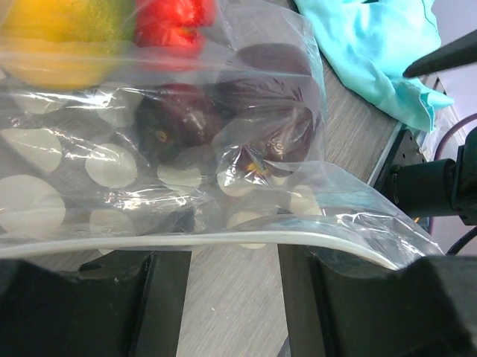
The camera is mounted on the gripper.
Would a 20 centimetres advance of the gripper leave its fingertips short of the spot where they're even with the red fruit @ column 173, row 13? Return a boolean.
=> False
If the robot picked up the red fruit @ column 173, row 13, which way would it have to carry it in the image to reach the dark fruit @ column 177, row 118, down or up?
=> Down.
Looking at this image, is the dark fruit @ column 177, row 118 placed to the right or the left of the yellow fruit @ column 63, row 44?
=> Right.
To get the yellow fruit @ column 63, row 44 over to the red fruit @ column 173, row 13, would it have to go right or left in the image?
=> Right.
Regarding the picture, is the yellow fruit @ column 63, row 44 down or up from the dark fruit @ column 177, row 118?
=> Up.
